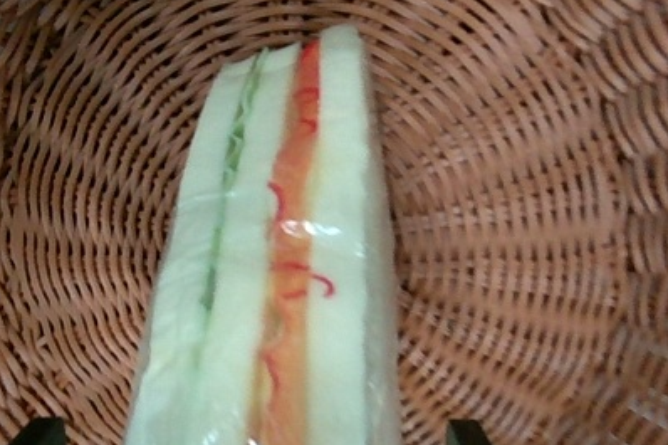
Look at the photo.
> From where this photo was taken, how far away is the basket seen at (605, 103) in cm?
Around 20.1cm.
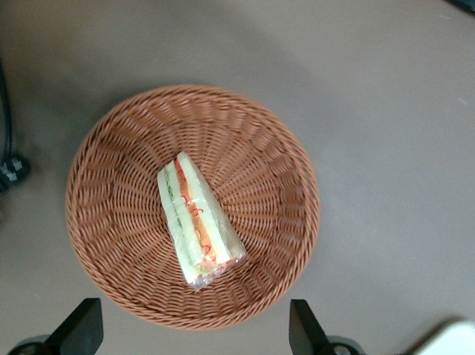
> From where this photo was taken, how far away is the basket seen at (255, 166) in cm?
Around 39.9cm.
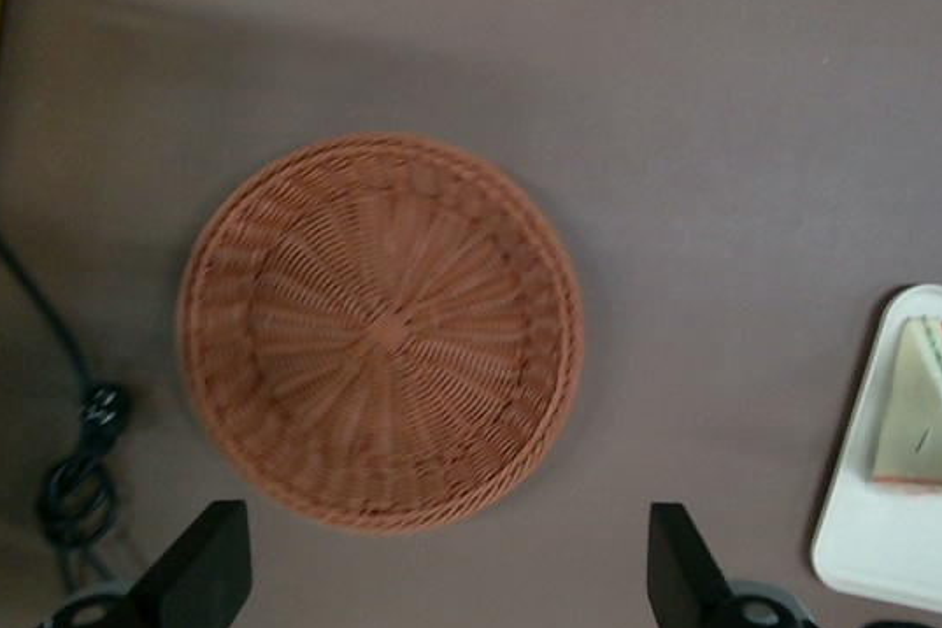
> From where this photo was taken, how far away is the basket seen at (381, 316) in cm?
Around 53.2cm.
